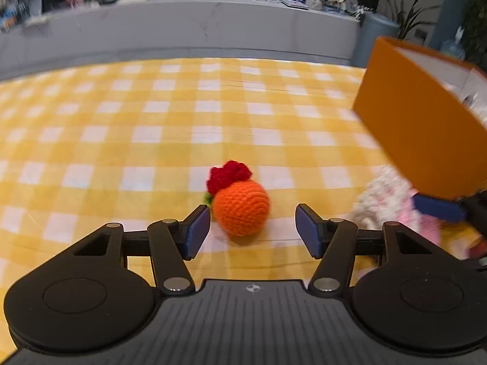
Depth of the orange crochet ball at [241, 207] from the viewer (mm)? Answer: ~165 millimeters.
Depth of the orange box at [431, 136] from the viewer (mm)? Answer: ~220 millimeters.
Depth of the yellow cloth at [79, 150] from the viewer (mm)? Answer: ~226 millimeters.
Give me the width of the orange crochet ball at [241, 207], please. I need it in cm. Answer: ~3.9 centimeters.
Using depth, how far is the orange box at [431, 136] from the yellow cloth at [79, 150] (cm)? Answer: ~37.3 centimeters.
